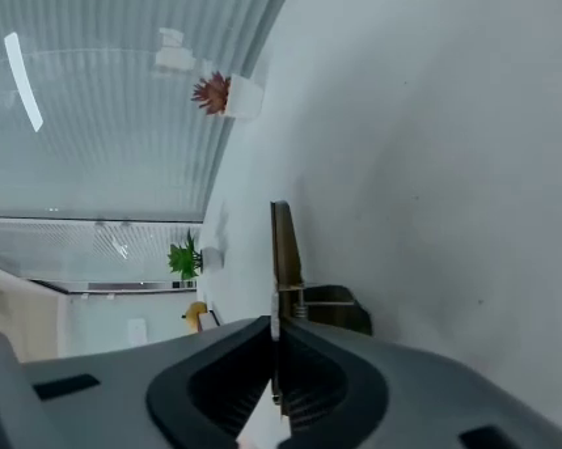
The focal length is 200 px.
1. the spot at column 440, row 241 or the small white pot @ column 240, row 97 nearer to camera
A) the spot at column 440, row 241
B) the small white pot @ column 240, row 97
A) the spot at column 440, row 241
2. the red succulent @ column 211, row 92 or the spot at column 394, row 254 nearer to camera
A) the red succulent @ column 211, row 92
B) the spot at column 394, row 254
B) the spot at column 394, row 254
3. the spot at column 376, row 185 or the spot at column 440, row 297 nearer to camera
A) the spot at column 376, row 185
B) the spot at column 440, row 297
B) the spot at column 440, row 297
